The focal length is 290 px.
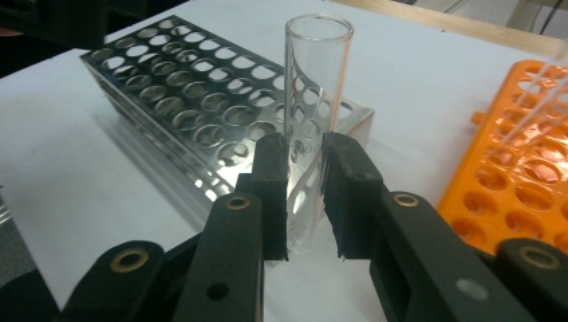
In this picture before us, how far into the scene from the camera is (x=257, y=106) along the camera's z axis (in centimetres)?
19.6

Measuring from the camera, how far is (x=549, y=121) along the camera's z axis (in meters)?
0.20

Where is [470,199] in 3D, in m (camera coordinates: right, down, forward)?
(0.111, 0.023, 0.171)

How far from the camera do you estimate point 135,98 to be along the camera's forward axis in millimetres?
215

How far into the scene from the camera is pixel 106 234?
0.735ft

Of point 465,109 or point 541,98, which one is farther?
point 465,109

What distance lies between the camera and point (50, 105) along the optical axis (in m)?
0.34

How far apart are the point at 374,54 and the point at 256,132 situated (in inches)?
9.99

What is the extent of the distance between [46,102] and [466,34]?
564 mm

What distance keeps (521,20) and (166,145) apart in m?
1.67

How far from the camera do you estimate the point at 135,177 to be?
259 mm

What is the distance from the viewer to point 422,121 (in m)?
0.28

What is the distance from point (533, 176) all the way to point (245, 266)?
20.5cm

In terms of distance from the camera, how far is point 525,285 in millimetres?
54

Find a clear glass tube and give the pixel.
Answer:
(315, 101)

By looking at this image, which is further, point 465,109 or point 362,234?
point 465,109

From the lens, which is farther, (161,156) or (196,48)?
(161,156)

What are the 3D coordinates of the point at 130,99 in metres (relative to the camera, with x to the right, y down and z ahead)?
(-0.114, -0.045, 0.216)
